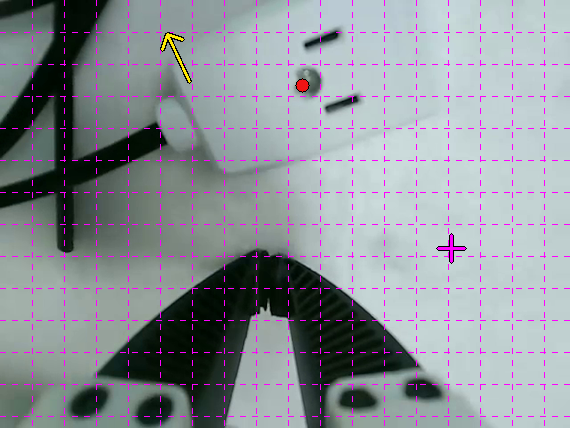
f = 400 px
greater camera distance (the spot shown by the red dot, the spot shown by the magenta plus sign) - The spot shown by the magenta plus sign.
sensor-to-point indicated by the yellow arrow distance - 9.7 centimetres.
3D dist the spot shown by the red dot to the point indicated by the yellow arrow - 3.9 centimetres.
